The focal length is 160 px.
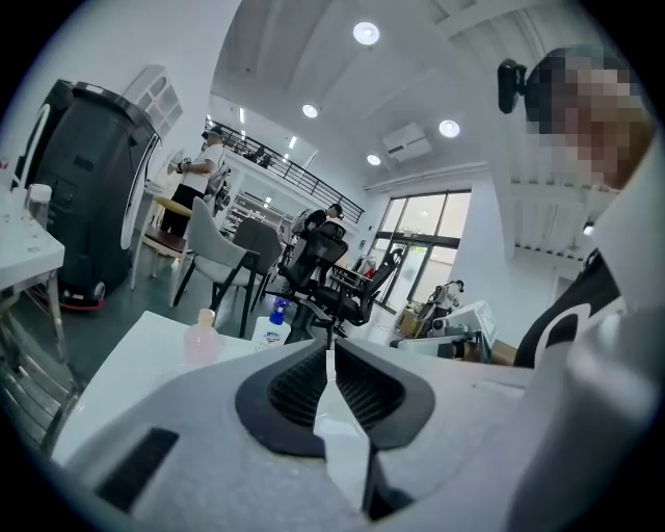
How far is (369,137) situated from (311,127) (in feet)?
7.527

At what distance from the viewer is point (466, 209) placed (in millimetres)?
3663

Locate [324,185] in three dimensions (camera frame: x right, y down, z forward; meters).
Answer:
(-0.316, -3.268, 6.242)

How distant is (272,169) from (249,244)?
5.674 meters

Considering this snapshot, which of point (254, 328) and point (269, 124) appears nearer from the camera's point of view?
point (254, 328)

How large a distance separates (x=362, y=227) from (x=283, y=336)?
278.56 inches

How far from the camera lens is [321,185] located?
624.6 cm

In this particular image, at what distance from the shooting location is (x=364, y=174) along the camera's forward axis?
6.736 m

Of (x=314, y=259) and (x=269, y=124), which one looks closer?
(x=314, y=259)

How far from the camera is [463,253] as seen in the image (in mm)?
3181

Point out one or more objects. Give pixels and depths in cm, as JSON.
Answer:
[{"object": "blue-capped bottle", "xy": [273, 324], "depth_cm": 30.5}]

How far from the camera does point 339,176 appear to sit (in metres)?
6.514

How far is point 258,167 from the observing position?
15.676 feet

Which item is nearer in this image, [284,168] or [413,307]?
[413,307]

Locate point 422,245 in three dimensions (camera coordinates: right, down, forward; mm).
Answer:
(2905, -544, 4643)

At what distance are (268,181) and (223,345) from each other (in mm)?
6121

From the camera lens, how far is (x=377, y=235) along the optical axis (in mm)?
6472

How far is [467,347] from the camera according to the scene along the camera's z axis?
5.97 inches
